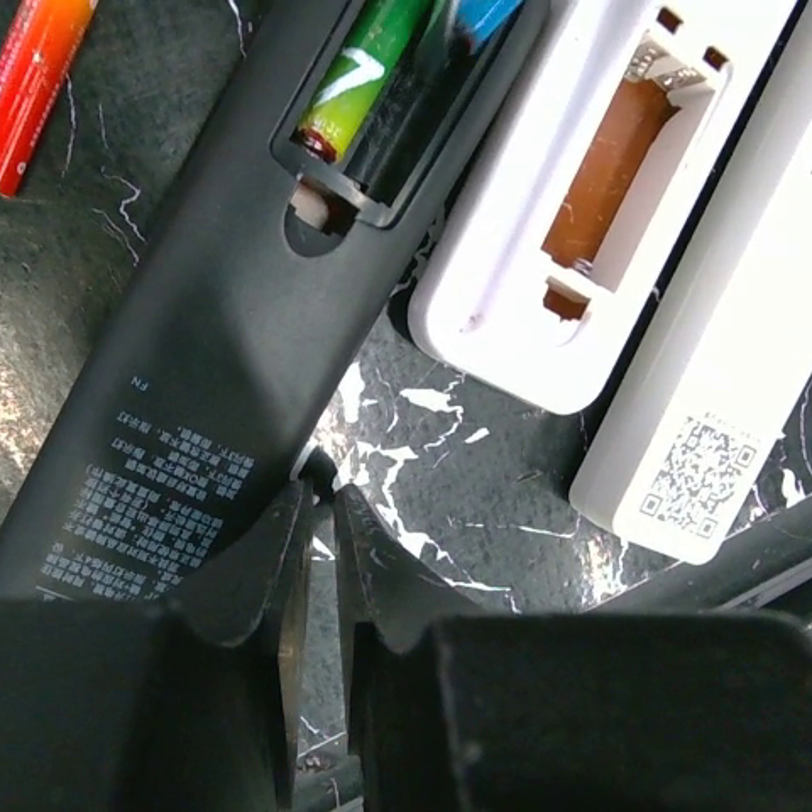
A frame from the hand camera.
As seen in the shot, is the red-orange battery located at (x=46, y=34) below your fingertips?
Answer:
No.
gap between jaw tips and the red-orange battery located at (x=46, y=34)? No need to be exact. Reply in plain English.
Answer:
Around 0.10 m, I'd say.
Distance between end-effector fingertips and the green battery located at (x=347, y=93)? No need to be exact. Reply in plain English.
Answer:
Estimated at 0.08 m.
